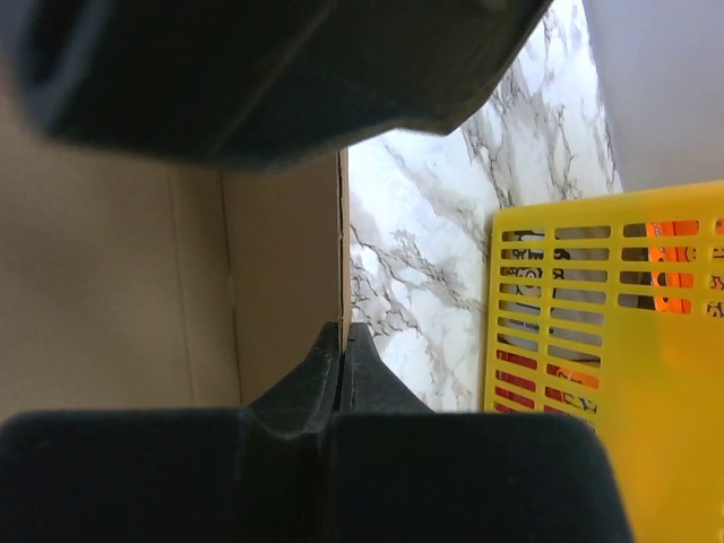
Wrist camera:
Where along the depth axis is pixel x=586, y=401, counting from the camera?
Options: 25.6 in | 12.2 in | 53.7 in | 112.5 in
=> 12.2 in
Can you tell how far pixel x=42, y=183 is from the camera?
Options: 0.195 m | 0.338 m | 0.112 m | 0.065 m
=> 0.195 m
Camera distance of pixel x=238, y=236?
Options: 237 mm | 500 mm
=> 237 mm
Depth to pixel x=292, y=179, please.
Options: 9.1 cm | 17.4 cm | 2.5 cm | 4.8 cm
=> 17.4 cm
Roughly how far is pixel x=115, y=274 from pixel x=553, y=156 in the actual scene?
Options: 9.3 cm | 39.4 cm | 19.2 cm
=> 39.4 cm
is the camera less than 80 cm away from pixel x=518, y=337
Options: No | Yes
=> Yes
